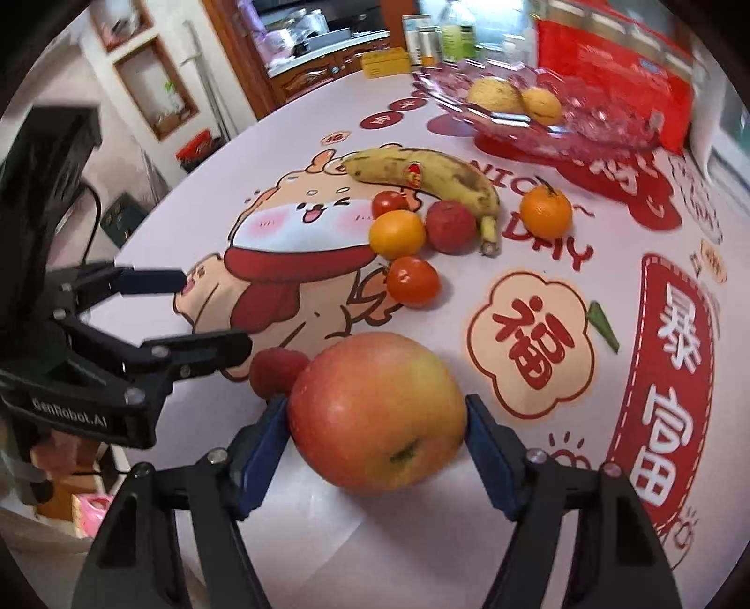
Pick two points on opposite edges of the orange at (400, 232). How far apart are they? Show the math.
Actual size ≈ 3.5 cm
Endpoints: (368, 241), (424, 227)
Apparent size = √((424 - 368)² + (241 - 227)²) = 58 px
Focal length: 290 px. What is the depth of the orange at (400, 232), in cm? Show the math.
Depth = focal length · actual size / apparent size = 290 · 3.5 / 58 = 17.5 cm
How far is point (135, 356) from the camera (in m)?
0.073
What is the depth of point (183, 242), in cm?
26.3
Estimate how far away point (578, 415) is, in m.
0.116
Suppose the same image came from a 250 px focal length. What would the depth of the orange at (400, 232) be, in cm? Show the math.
Depth = focal length · actual size / apparent size = 250 · 3.5 / 58 = 15.1 cm
